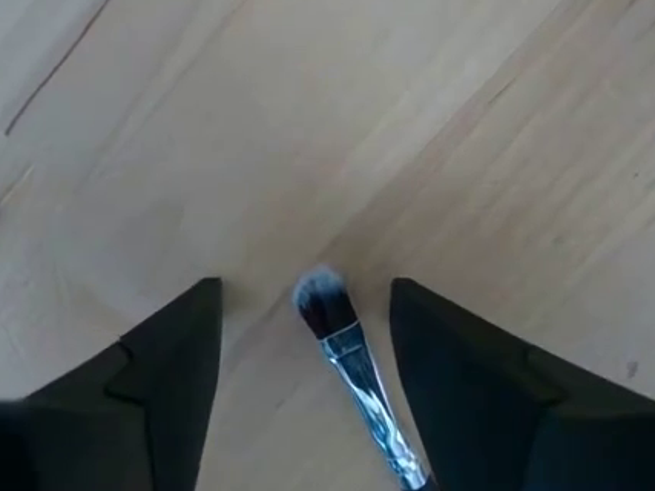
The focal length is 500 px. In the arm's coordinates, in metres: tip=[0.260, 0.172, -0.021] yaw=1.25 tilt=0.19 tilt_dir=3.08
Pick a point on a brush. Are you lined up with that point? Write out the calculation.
Brush: pixel (322, 303)
Spot straight below the gripper: (312, 299)
Offset right in the picture: about 0.003 m
Offset up in the picture: about 0.002 m
Picture right, in the arm's axes = (cos(yaw), sin(yaw)) = (cos(1.25), sin(1.25)) = (0.315, 0.949)
Picture up, in the arm's axes = (-sin(yaw), cos(yaw)) = (-0.949, 0.315)
Move = offset right * picture right + offset up * picture up = 0.003 * (0.315, 0.949) + 0.002 * (-0.949, 0.315) = (-0.001, 0.003) m
New position = tip + move = (0.260, 0.172) + (-0.001, 0.003) = (0.259, 0.175) m
Distance to move = sqrt((-0.001)^2 + 0.003^2) = 0.003 m
Lined up (within 0.02 m)? 0.003 < 0.02, so yes
